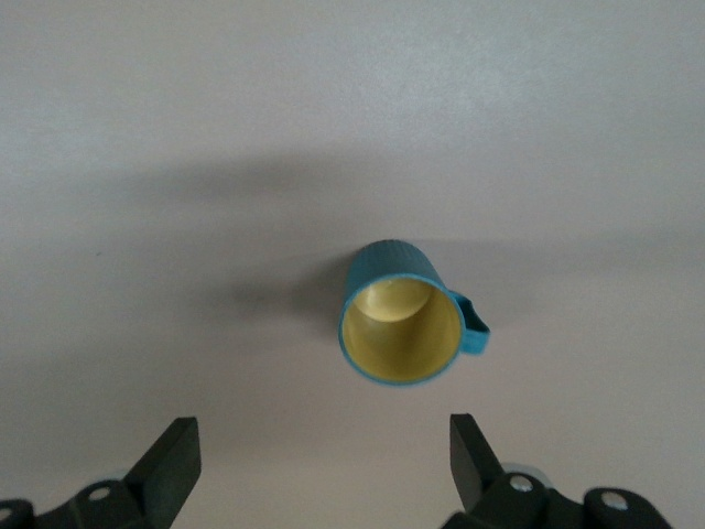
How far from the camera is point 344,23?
303mm

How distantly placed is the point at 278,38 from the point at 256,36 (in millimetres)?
16

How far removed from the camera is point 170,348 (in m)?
0.39

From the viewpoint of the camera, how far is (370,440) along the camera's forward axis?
0.42 meters

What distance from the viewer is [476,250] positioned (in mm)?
356

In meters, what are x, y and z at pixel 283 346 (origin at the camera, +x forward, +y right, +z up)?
(0.386, -0.065, -0.073)

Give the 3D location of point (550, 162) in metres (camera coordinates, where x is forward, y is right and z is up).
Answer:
(0.333, 0.153, 0.081)

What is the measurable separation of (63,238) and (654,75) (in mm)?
483

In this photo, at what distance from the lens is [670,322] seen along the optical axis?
376 mm

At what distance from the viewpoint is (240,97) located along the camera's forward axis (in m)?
0.32

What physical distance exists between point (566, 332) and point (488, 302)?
0.08 metres

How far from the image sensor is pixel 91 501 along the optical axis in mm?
100

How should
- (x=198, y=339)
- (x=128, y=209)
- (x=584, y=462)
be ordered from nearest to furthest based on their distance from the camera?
1. (x=128, y=209)
2. (x=198, y=339)
3. (x=584, y=462)

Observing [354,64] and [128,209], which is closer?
[354,64]

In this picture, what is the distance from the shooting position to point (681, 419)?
409mm

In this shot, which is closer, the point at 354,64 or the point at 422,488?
the point at 354,64

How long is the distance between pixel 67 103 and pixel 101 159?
1.79 inches

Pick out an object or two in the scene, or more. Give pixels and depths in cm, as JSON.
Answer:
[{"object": "cup", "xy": [399, 327], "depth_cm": 36.8}]
